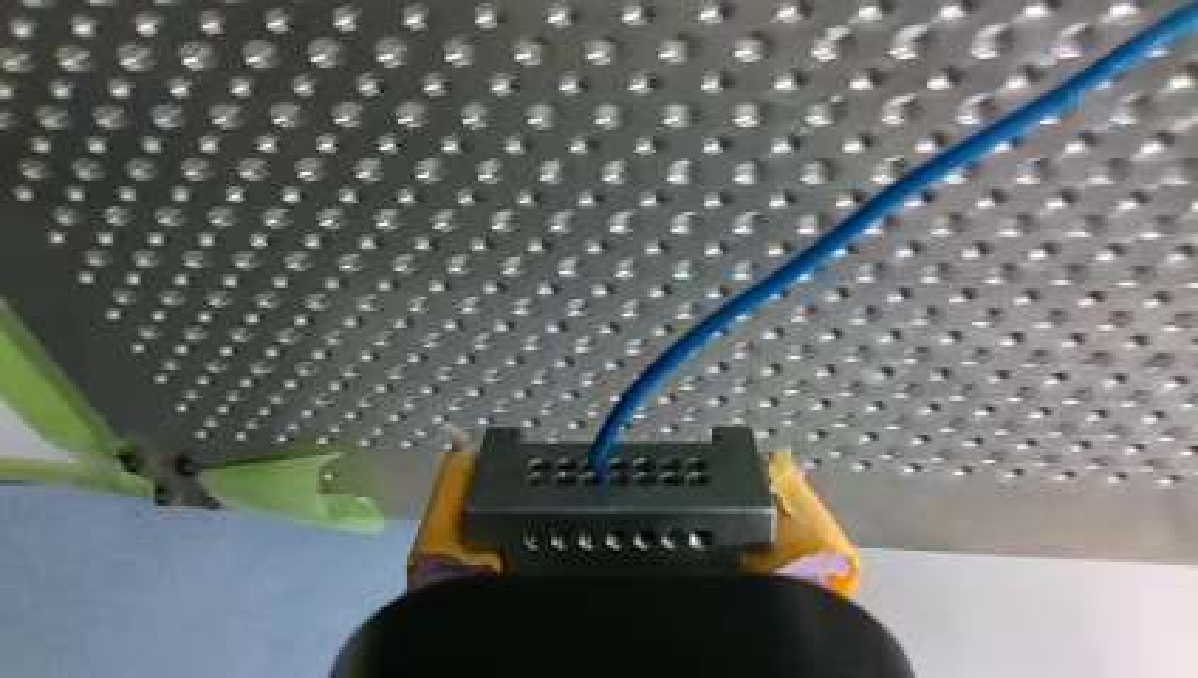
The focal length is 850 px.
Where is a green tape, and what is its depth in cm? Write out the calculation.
Location: (267, 487)
Endpoints: (288, 516), (299, 457)
Span in pixels = sqrt((299 - 288)^2 + (516 - 457)^2) = 60 px
True span ≈ 3.2 cm
Depth = focal length * true span / span in pixels = 850 * 3.2 / 60 = 45.3 cm
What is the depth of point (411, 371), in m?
0.361
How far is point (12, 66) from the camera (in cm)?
26.6
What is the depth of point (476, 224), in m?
0.293
